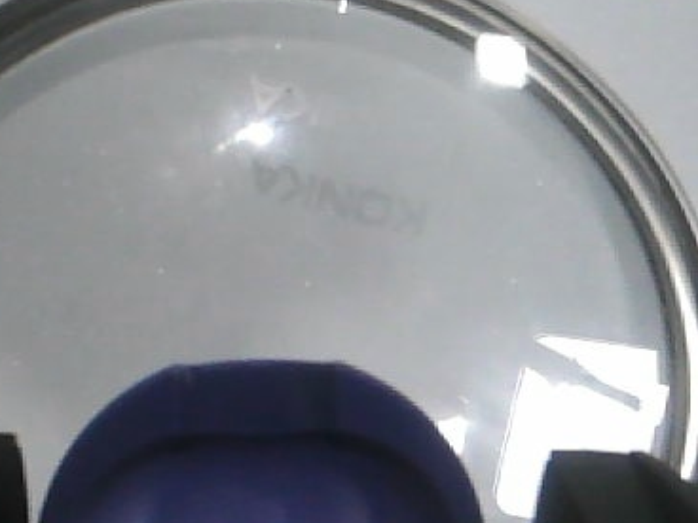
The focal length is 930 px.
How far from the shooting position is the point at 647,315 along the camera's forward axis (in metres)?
0.18

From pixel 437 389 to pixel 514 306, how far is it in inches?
0.85

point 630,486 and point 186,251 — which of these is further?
point 186,251

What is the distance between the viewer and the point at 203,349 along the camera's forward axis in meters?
0.18

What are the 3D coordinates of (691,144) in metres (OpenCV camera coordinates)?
(0.062, -0.021, 0.176)

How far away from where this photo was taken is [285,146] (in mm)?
169

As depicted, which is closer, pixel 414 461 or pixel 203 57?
pixel 414 461

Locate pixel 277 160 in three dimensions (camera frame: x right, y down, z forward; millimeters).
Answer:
(-13, -18, 169)

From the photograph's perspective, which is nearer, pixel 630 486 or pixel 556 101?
pixel 630 486

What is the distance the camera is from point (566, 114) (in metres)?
0.17

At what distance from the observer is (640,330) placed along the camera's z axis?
0.18 meters

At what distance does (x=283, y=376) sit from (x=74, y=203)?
0.237 ft

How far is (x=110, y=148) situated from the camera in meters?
0.17

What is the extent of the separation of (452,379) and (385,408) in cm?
6.6

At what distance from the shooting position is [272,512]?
119mm

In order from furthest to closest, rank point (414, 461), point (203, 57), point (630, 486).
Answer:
point (203, 57)
point (414, 461)
point (630, 486)

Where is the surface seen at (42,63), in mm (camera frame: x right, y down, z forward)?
(-54, -35, 163)

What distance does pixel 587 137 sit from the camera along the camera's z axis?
0.17 meters

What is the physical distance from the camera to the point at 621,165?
17.4 centimetres

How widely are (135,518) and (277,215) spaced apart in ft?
0.23

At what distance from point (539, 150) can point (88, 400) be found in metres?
0.10

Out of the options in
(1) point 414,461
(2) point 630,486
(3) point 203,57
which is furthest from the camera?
(3) point 203,57

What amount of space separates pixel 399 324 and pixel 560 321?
30mm
